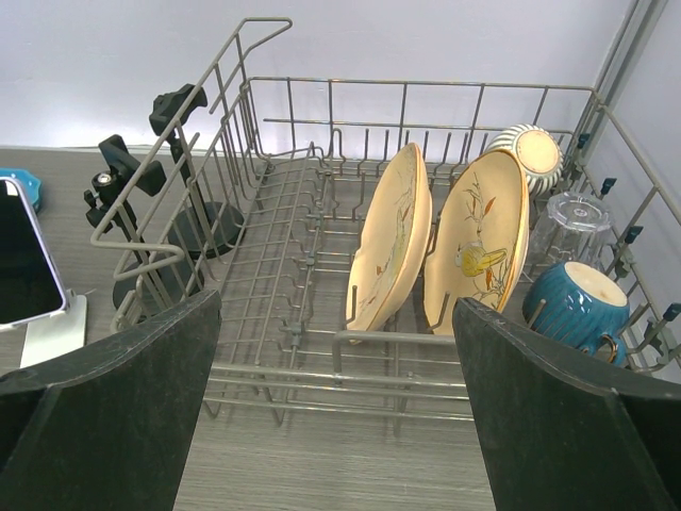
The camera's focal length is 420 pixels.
Of the spot at 52,145 and the spot at 659,245, the shallower in depth is the spot at 659,245.
From the camera's viewpoint, the farther of the spot at 179,495 and the spot at 81,394 is the spot at 179,495.
The depth of the spot at 386,277 is 41.1 cm.
The additional distance from the camera to the spot at 401,270, beyond the spot at 351,338, is 6.3 cm.
Taking depth into account, the spot at 179,495 and the spot at 401,270 are 28.7 cm apart.
From the spot at 81,394 to the spot at 659,245 it is 60.9 cm.
